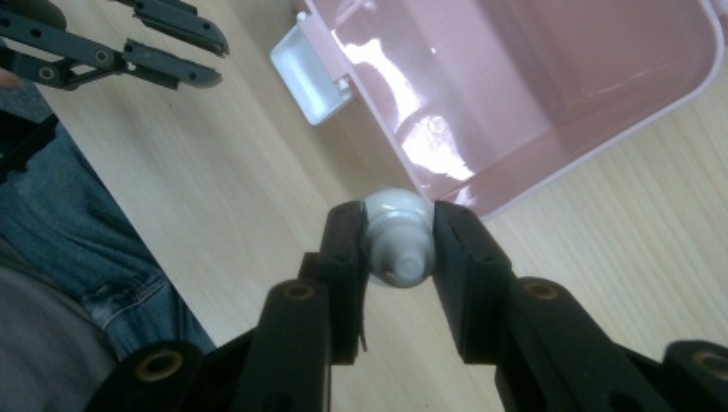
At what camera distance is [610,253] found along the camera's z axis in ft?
1.001

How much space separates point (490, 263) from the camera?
2.78 inches

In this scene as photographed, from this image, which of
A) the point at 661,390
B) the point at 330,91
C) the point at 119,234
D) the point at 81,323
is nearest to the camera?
the point at 661,390

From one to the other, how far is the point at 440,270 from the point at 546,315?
0.031 m

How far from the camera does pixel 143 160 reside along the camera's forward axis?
0.304 metres

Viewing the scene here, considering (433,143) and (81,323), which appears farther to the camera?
(81,323)

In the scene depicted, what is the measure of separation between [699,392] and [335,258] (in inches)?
2.33

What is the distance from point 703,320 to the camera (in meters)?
0.309

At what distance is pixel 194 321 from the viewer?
37.2 cm

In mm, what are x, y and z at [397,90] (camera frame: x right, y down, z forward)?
(27, -91, 294)

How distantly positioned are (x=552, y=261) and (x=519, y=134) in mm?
108

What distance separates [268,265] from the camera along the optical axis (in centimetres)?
31.0

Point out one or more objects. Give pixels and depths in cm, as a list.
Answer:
- small white bottle (395, 236): 9.1 cm

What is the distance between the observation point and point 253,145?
302 mm

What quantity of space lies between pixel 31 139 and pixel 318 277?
563 mm

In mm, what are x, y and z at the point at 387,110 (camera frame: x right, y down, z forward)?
(19, -75, 295)

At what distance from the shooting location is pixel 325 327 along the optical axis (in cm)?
6.1

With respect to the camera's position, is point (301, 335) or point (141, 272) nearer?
point (301, 335)
